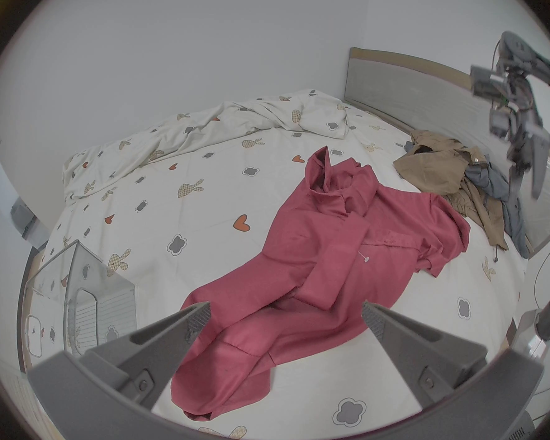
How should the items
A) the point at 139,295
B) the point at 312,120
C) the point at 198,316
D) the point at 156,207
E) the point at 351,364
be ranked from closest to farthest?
the point at 198,316 → the point at 351,364 → the point at 139,295 → the point at 156,207 → the point at 312,120

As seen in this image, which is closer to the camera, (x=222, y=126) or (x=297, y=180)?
(x=297, y=180)

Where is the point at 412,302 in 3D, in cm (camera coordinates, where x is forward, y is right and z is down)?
(19.5, 22.8, 13.7)

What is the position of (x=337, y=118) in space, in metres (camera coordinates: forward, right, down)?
(0.555, 0.243, -0.408)

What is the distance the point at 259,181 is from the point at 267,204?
0.287ft

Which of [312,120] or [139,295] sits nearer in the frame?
[139,295]

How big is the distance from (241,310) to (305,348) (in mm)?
91

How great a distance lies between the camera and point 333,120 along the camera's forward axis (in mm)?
547

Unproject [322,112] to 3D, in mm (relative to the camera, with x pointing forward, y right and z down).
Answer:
(571, 188, -440)

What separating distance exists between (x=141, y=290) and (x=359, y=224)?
413mm

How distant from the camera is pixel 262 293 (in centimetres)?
17.5

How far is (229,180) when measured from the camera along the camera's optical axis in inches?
16.88

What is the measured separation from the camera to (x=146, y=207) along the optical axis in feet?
1.286

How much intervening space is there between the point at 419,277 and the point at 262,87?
1.137 meters

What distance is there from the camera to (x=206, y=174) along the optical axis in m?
0.458

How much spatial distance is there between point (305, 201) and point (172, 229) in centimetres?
29.8

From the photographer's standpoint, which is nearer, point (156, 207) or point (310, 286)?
point (310, 286)

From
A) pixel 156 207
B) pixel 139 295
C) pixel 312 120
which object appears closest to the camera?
pixel 139 295

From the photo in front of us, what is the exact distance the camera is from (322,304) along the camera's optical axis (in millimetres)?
180

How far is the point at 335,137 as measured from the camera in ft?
1.795

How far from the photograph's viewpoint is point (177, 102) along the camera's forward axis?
0.723 meters

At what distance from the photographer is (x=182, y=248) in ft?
0.988

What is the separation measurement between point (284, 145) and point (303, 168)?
0.154 meters
